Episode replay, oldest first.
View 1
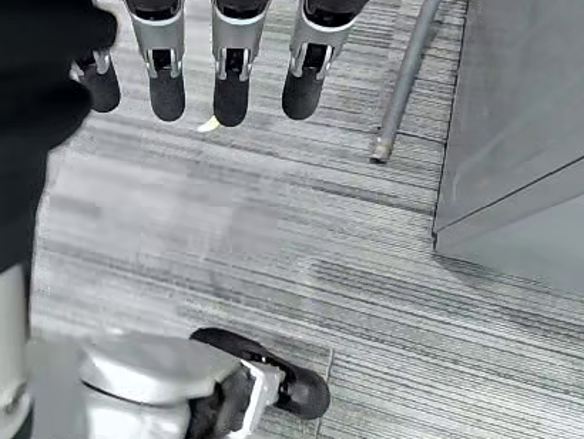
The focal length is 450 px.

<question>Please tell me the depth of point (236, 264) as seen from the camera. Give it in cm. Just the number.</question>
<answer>64.1</answer>
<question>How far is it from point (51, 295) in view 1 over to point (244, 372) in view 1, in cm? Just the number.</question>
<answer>40.0</answer>
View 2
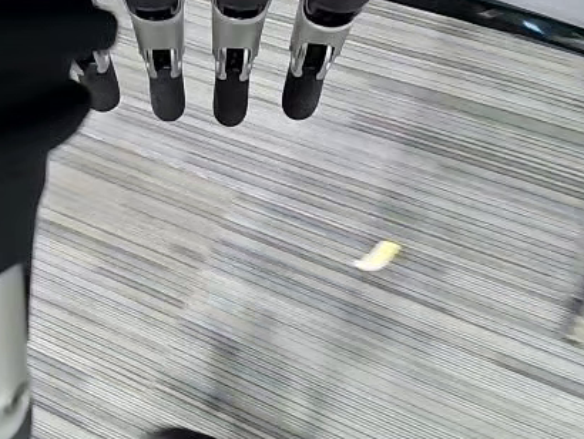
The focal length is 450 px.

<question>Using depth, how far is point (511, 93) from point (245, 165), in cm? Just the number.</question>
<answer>39.9</answer>
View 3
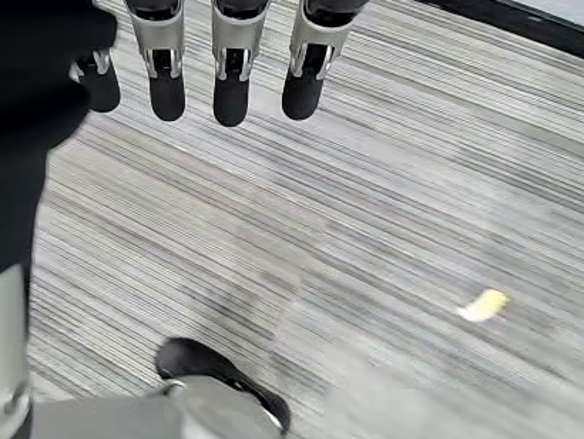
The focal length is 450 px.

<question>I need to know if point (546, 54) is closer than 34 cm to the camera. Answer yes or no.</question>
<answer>no</answer>
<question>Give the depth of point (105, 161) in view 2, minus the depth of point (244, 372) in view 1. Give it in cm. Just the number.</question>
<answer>27.7</answer>
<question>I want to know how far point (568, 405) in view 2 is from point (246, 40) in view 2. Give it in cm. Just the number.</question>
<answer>65.4</answer>
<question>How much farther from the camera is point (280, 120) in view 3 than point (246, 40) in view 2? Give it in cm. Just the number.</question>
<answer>52.8</answer>
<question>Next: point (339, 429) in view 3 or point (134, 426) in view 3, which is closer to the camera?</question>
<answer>point (134, 426) in view 3</answer>
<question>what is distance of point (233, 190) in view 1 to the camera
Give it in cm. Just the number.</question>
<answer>66.3</answer>
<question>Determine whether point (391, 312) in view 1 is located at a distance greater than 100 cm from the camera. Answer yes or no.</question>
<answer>no</answer>
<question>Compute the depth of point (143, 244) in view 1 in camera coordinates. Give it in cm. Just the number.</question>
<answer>64.0</answer>
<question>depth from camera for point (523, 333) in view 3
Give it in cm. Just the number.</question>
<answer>63.9</answer>
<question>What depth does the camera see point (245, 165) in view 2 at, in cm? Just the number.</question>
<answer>66.2</answer>
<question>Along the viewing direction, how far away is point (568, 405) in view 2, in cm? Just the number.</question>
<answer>62.9</answer>
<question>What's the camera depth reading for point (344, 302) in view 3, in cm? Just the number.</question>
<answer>63.0</answer>
